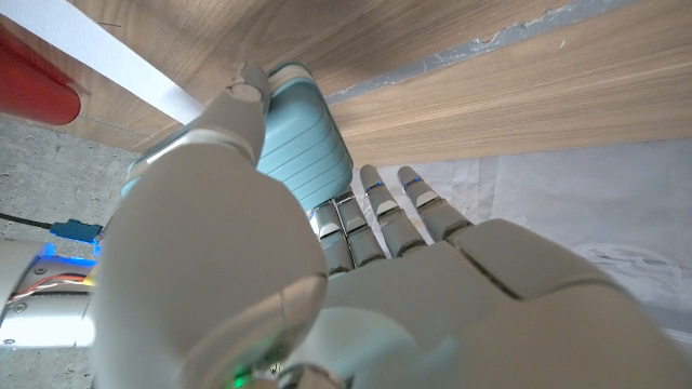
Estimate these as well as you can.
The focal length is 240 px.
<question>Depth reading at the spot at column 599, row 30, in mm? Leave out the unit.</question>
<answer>170</answer>
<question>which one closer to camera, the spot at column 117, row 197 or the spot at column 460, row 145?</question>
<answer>spot at column 460, row 145</answer>
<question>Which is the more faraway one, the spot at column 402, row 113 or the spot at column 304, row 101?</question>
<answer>spot at column 402, row 113</answer>
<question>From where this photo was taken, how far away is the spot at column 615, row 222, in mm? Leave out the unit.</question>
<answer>307</answer>
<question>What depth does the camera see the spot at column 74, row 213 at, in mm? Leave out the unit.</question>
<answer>613</answer>
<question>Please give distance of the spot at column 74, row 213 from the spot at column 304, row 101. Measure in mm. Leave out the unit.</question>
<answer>835</answer>
